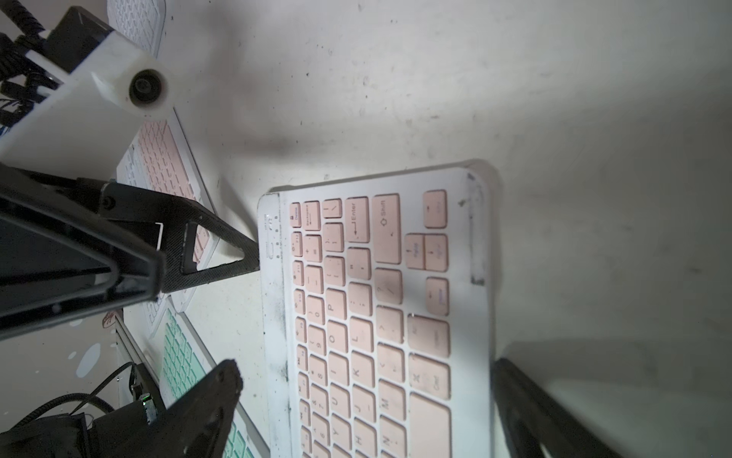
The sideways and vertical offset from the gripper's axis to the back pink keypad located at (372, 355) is 0.3 cm right and 2.6 cm down.
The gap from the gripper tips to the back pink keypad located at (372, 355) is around 3.8 cm.
